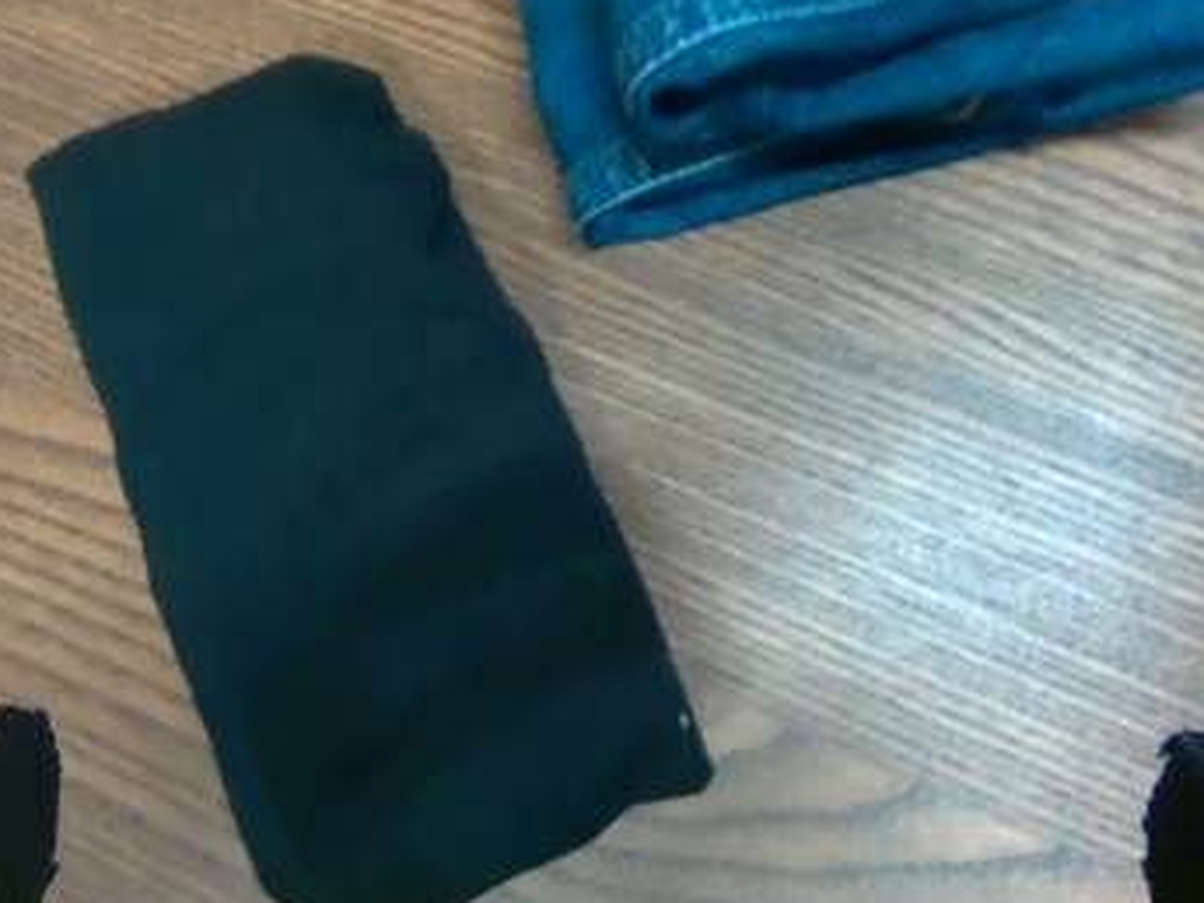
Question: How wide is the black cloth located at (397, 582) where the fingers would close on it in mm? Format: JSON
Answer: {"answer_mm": 99}

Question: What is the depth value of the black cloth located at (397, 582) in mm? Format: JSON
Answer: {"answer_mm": 240}

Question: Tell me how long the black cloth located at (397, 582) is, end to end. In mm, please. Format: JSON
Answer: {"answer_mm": 185}

